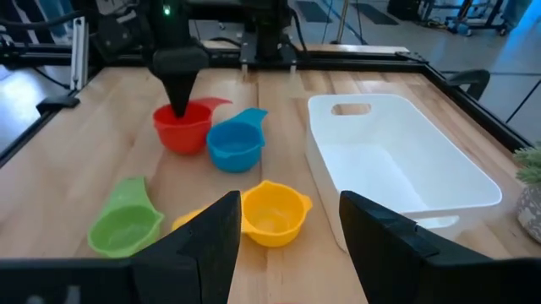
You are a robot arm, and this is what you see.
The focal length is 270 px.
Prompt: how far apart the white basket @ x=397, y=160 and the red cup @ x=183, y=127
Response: roughly 0.301 m

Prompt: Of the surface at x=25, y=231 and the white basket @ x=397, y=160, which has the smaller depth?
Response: the surface at x=25, y=231

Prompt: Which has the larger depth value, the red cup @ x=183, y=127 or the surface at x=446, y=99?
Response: the surface at x=446, y=99

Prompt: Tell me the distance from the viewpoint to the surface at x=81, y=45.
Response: roughly 0.535 m

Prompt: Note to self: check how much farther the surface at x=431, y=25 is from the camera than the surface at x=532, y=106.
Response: roughly 1.731 m

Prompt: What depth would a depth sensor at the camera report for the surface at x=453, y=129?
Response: roughly 0.477 m

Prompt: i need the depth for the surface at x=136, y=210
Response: roughly 0.284 m

